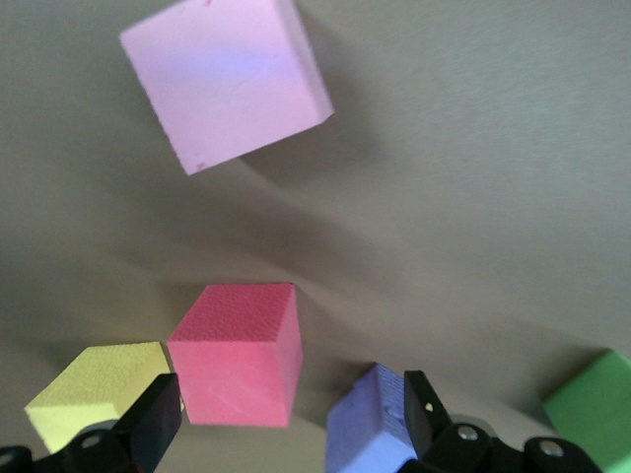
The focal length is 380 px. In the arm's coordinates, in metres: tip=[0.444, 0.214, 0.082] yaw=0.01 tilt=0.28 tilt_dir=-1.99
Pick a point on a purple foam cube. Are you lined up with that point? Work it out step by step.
Purple foam cube: pixel (369, 430)
Spot straight below the gripper: (315, 282)
Gap right in the picture ≈ 0.036 m
Gap up in the picture ≈ -0.069 m
Picture right, in the arm's axes = (cos(yaw), sin(yaw)) = (cos(0.01), sin(0.01)) = (1.000, 0.010)
Picture up, in the arm's axes = (-sin(yaw), cos(yaw)) = (-0.010, 1.000)
Move = gap right × picture right + gap up × picture up = 0.036 × (1.000, 0.010) + (-0.069) × (-0.010, 1.000) = (0.037, -0.069) m
Goal = tip + move = (0.444, 0.214) + (0.037, -0.069) = (0.481, 0.145) m
Length of the move = √(0.037² + (-0.069)²) = 0.078 m
Lined up (within 0.02 m)? 0.078 ≥ 0.02, so no
